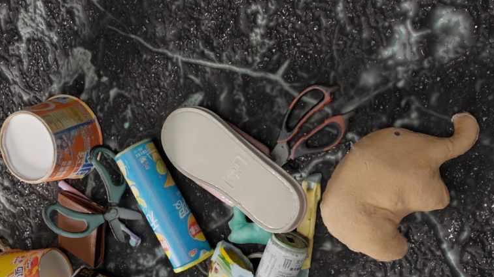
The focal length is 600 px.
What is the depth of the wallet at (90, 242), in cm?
107.0
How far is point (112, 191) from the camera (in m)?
0.990
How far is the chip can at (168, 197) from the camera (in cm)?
95.9
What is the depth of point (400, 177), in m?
0.736
